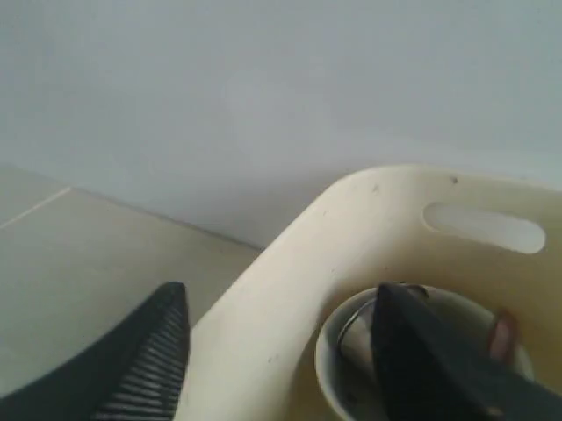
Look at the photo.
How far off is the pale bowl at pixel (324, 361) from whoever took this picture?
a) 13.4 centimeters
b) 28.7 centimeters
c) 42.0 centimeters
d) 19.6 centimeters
b) 28.7 centimeters

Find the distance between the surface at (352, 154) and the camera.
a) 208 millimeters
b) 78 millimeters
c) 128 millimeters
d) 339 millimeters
d) 339 millimeters

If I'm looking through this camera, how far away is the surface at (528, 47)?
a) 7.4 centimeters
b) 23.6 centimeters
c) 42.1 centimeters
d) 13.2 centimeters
b) 23.6 centimeters

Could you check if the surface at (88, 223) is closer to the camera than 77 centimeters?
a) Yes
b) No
a) Yes

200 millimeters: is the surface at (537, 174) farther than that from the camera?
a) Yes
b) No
a) Yes

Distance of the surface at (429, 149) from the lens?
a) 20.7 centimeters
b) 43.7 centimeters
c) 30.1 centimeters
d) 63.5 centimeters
c) 30.1 centimeters

